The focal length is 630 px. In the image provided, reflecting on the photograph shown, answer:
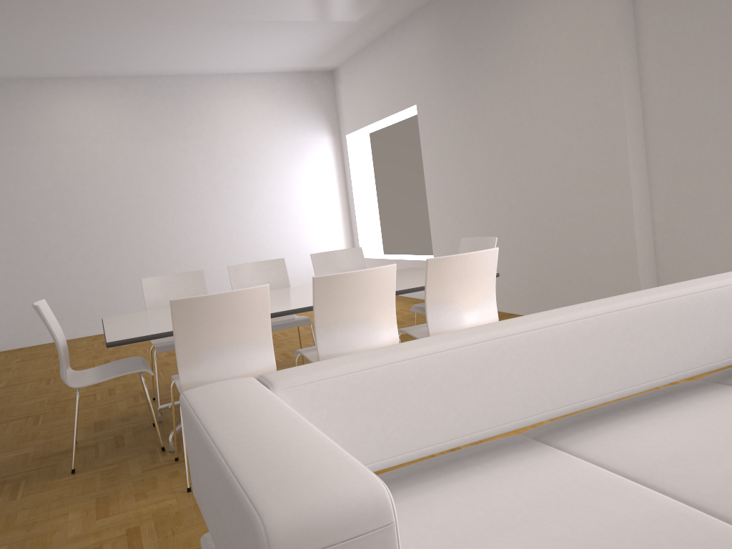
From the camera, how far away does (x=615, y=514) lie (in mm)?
1326

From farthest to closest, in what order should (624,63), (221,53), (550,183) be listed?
(221,53) → (550,183) → (624,63)

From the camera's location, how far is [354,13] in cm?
674

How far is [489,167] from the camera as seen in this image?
6.57 metres

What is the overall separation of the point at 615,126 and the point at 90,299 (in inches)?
276

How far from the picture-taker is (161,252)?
9.05 metres

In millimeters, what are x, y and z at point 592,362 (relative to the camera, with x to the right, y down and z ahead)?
(633, 282, 1774)

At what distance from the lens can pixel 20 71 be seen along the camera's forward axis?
7.95 m

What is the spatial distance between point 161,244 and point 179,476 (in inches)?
248

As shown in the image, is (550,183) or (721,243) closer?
(721,243)

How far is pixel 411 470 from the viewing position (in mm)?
1685

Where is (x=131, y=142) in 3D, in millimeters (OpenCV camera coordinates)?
(-3272, -1658, 8857)

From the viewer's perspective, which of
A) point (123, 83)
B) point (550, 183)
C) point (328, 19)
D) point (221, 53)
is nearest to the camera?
point (550, 183)

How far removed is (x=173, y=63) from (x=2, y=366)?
4320mm

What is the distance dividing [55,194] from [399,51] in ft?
16.2

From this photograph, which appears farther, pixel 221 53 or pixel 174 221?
pixel 174 221

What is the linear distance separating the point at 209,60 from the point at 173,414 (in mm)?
6307

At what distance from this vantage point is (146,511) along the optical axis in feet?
9.37

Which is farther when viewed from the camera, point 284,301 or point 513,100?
point 513,100

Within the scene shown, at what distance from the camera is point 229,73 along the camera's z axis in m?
9.36

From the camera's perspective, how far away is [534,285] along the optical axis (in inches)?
243

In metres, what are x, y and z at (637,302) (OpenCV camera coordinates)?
(0.81, 0.12, 1.89)

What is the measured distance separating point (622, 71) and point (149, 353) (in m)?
5.32
